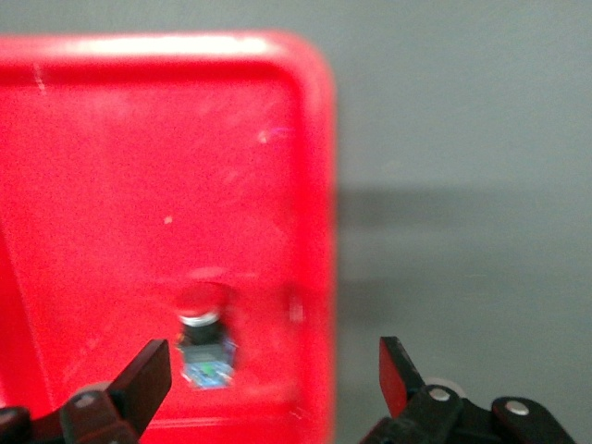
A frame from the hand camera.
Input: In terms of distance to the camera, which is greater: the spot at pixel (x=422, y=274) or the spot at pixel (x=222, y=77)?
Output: the spot at pixel (x=422, y=274)
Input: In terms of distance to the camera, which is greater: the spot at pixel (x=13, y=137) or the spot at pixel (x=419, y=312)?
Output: the spot at pixel (x=419, y=312)
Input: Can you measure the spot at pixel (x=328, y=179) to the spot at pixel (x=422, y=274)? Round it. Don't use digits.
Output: eleven centimetres
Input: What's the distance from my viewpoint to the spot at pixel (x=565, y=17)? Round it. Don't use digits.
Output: twenty-three centimetres
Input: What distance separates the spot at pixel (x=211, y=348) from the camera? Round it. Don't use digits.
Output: twenty-seven centimetres
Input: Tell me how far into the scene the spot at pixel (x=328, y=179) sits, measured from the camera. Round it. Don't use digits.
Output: twenty-six centimetres
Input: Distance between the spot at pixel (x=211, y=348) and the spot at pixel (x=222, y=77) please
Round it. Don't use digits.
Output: nineteen centimetres
